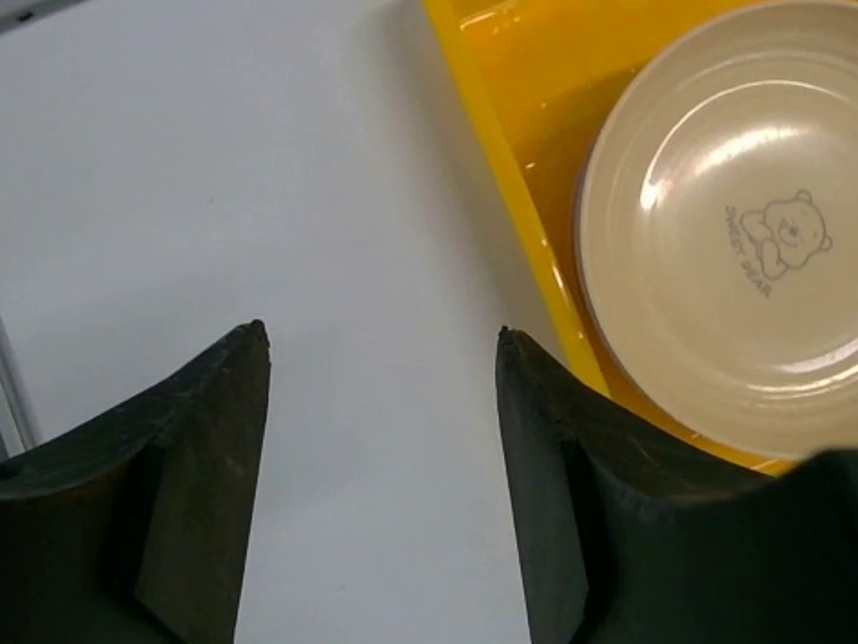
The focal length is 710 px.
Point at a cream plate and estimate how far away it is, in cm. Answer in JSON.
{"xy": [784, 205], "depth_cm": 34.1}
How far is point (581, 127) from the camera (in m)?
0.378
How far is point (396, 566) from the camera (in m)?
0.376
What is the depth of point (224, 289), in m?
0.384
